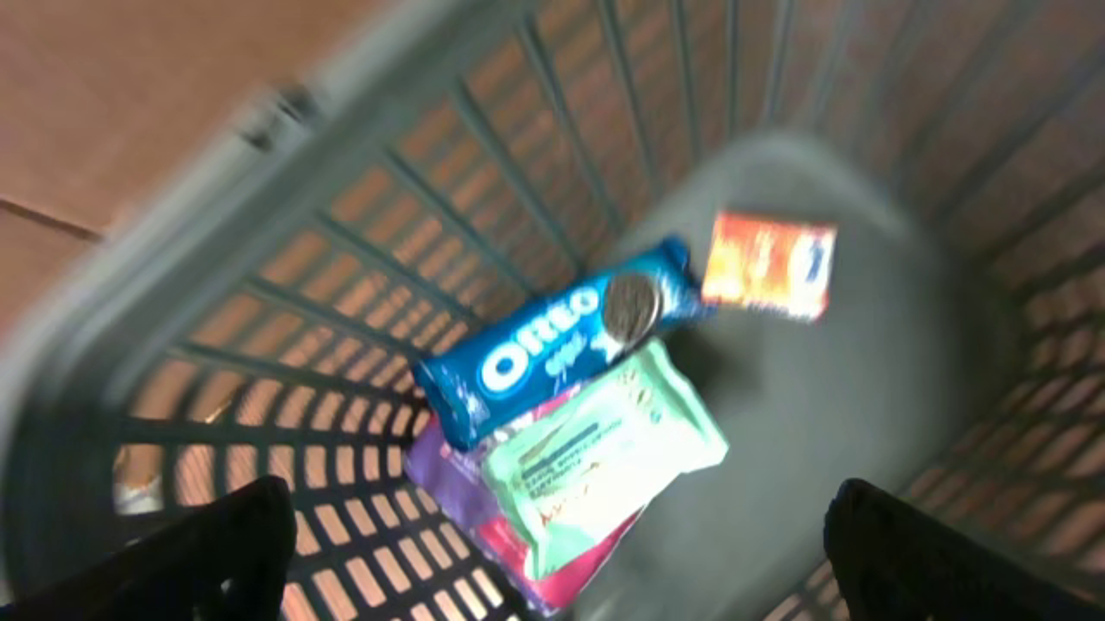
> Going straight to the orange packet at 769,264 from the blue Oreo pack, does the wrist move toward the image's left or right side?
Right.
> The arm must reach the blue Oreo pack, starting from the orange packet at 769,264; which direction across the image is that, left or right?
Left.
